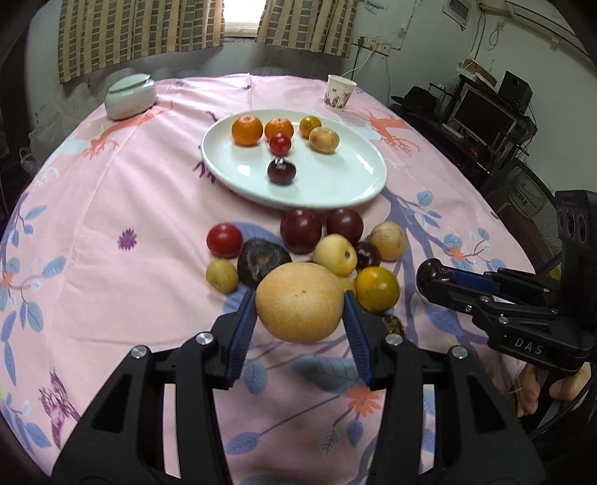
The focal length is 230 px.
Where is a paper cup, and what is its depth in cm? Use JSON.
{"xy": [338, 91], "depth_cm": 45.9}
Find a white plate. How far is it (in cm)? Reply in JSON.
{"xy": [347, 177], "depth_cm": 30.8}
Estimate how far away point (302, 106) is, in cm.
48.0
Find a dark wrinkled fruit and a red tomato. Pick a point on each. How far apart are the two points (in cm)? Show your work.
Dark wrinkled fruit: pixel (260, 256), depth: about 18.7 cm
Red tomato: pixel (224, 238), depth: about 19.1 cm
Offset across the image: about 3.5 cm
Depth offset = 19.1 - 18.7 = 0.4 cm
Total distance = sqrt(offset across the image^2 + depth offset^2) = sqrt(3.5^2 + 0.4^2) = 3.5 cm
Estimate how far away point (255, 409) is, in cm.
12.6
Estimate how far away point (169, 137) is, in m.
0.313
